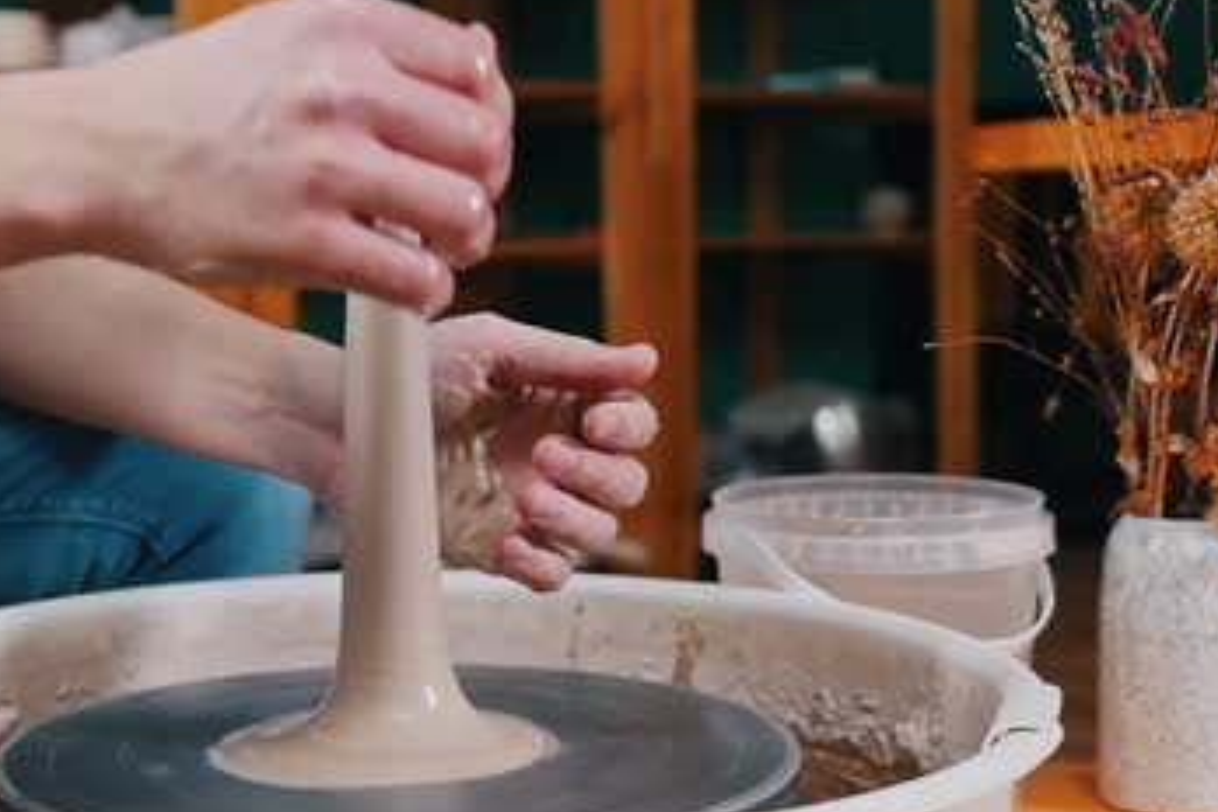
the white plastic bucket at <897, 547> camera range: 4.8 ft.
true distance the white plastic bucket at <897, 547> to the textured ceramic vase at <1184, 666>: 0.5 ft.
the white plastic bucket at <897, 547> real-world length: 0.6 ft.
